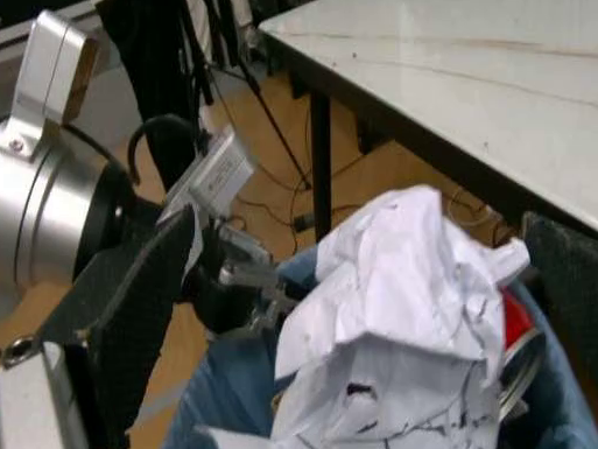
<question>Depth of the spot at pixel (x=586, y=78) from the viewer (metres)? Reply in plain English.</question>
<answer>The spot at pixel (x=586, y=78) has a depth from the camera of 0.344 m.</answer>
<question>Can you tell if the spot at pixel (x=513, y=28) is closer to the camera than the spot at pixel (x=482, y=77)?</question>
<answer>No.</answer>
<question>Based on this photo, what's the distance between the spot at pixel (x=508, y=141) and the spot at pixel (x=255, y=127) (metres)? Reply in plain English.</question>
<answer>Measured in 3D, the distance from the spot at pixel (x=508, y=141) to the spot at pixel (x=255, y=127) is 2.182 m.</answer>
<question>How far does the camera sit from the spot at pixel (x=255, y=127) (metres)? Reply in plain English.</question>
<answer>Looking through the camera, the spot at pixel (x=255, y=127) is about 2.405 m away.</answer>
